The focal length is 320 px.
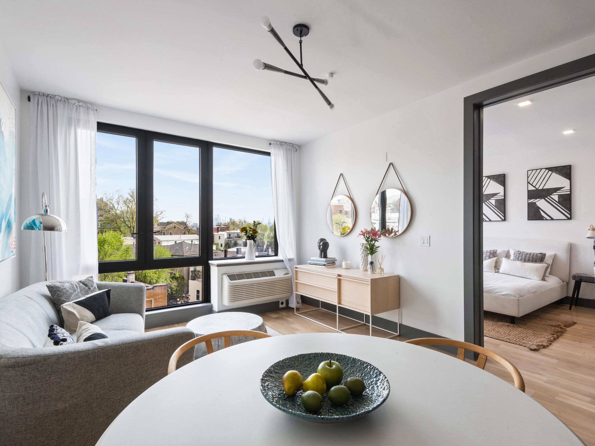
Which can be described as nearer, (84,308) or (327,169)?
(84,308)

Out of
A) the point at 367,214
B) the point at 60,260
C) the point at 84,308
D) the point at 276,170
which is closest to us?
the point at 84,308

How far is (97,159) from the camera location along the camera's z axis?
362 cm

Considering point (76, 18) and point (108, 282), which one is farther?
point (108, 282)

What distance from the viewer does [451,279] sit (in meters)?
3.01

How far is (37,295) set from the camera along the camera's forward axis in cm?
233

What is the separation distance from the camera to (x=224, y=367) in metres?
1.12

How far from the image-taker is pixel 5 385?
1.24 meters

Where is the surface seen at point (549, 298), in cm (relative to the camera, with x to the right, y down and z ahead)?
(357, 106, 446)

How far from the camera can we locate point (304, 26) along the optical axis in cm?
208

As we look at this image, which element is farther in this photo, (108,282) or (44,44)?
(108,282)

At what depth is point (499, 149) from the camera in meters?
5.30

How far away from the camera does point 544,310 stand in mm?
4589

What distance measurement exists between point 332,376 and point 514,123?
14.5ft

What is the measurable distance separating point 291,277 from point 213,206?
153cm

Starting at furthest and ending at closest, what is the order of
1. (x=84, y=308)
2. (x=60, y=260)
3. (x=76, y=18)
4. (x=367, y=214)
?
(x=367, y=214), (x=60, y=260), (x=84, y=308), (x=76, y=18)

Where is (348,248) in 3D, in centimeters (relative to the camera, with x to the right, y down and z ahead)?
(69, 34, 424)

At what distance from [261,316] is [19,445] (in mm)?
3268

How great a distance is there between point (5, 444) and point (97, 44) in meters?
2.41

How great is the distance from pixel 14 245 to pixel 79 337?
131 cm

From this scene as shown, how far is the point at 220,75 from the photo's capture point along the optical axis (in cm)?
276

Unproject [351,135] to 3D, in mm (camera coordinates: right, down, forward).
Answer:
(717, -1160, 4171)

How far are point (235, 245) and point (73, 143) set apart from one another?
227 centimetres
